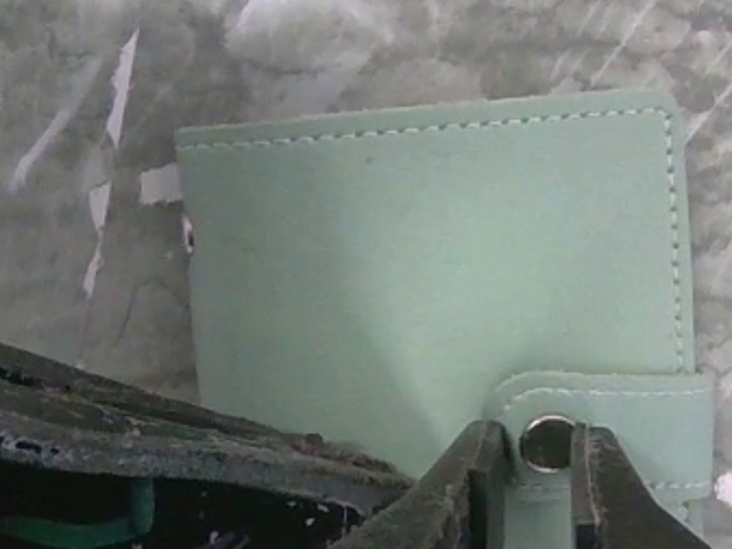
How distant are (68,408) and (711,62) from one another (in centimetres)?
11.3

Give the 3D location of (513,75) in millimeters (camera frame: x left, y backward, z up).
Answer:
(-25, -157, 33)

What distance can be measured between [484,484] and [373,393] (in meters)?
0.04

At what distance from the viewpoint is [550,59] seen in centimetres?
15.6

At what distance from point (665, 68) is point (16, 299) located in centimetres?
11.2

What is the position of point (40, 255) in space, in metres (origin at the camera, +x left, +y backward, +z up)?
(0.050, -0.165, 0.003)

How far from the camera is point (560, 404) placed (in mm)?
152

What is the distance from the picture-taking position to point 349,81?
15.8 cm

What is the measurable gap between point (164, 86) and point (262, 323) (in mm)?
40

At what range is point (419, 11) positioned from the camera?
0.16 metres

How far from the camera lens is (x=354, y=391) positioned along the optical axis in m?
0.16

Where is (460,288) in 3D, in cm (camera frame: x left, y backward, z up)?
(-1.6, -15.6, -0.2)

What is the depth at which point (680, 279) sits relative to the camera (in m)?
0.15

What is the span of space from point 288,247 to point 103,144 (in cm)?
3.2

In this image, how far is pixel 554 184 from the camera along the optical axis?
15.4 centimetres

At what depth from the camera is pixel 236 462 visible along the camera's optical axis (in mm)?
115

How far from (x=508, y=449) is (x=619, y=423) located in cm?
1.9

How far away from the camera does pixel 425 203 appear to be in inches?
6.16
